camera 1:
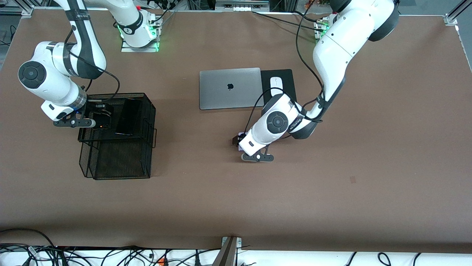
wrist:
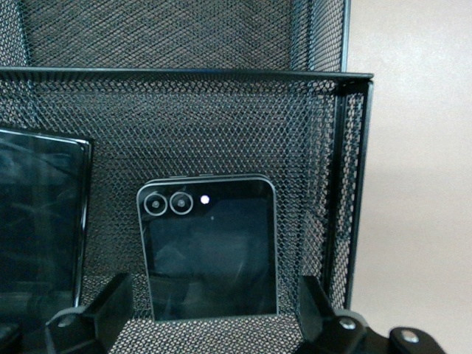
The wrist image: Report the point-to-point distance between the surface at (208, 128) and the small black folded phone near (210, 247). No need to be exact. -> around 119 mm
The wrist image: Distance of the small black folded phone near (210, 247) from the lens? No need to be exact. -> around 209 mm
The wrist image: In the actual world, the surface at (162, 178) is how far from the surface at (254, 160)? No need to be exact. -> around 94 mm
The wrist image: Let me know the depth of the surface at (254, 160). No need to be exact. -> around 285 mm
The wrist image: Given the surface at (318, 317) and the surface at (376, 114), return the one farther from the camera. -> the surface at (376, 114)
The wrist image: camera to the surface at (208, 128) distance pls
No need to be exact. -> around 275 mm
